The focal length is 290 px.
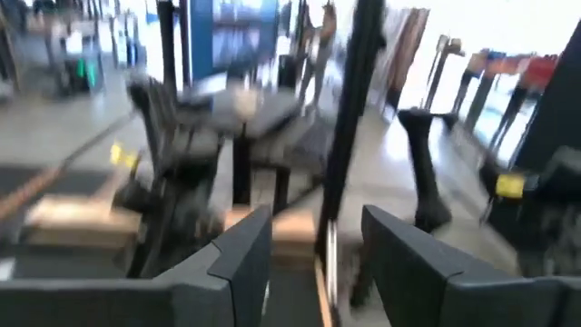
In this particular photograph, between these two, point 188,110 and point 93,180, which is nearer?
point 188,110

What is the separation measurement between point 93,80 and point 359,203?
4.072 metres

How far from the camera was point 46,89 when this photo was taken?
390.3 centimetres

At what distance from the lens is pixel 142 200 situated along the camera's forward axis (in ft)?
1.340

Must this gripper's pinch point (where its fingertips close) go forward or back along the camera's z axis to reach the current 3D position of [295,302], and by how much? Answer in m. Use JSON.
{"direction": "forward", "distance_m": 0.505}

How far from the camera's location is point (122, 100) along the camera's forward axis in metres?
4.017

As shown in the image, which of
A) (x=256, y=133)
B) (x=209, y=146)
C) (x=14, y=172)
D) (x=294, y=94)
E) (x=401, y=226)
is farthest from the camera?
(x=14, y=172)

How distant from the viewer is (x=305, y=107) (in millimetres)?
1444

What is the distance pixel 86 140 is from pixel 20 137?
56.1cm

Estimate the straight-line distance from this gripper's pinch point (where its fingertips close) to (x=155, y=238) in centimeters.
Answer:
36.2

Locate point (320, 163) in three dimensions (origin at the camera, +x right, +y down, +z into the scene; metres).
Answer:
(0.099, -0.012, 1.046)

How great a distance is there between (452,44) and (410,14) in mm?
591

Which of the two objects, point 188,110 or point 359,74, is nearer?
point 359,74

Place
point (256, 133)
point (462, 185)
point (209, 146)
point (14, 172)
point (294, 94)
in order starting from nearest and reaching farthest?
point (209, 146)
point (256, 133)
point (294, 94)
point (14, 172)
point (462, 185)

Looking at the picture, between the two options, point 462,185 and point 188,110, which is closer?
point 188,110

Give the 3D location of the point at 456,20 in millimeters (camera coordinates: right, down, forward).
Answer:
(1831, -1638, 3261)

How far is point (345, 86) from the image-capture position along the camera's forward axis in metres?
0.488

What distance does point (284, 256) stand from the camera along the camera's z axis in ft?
2.367

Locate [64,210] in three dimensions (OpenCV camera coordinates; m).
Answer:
(-0.608, 0.116, 0.772)

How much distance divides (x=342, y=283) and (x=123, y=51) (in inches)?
204.92

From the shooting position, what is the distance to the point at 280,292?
0.631 m

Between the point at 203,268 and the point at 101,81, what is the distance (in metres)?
5.226

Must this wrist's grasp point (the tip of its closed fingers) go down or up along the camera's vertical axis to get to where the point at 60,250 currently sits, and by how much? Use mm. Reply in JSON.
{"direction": "down", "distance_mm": 170}

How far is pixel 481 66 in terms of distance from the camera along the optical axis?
10.270ft

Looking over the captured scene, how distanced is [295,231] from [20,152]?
299.2 cm

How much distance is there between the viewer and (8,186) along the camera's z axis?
2.115 metres

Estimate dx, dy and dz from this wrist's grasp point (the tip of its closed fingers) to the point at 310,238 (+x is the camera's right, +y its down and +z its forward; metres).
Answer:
(0.037, 0.169, 0.660)
